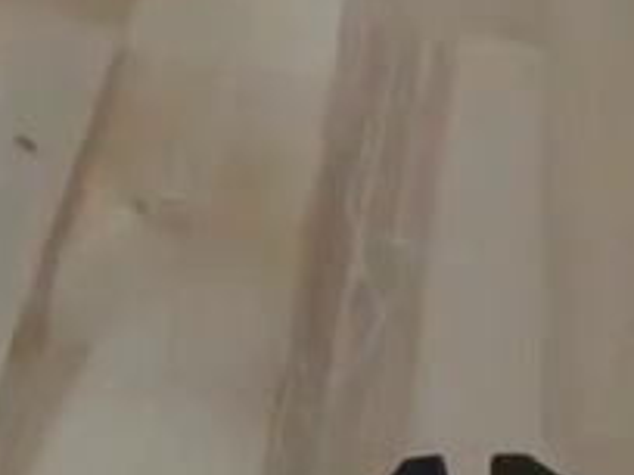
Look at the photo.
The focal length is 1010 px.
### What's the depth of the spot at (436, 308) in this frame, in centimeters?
18.8

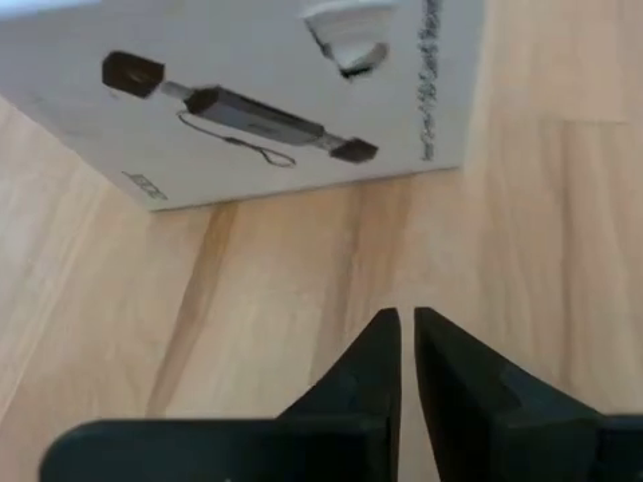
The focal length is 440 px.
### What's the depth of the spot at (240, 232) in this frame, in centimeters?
15.2

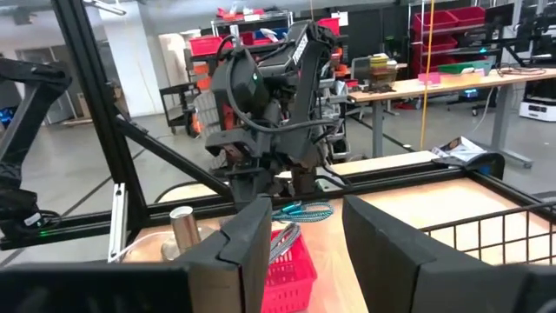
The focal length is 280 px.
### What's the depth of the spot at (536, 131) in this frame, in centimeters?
299.0

